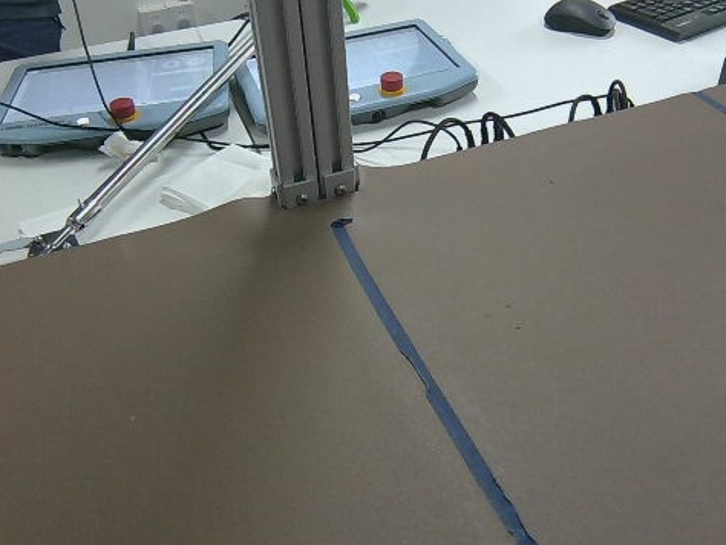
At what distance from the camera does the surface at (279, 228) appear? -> 560 millimetres
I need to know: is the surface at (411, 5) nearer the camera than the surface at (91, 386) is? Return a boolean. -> False
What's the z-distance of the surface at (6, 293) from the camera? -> 520 millimetres
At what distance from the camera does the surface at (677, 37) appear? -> 1018 millimetres
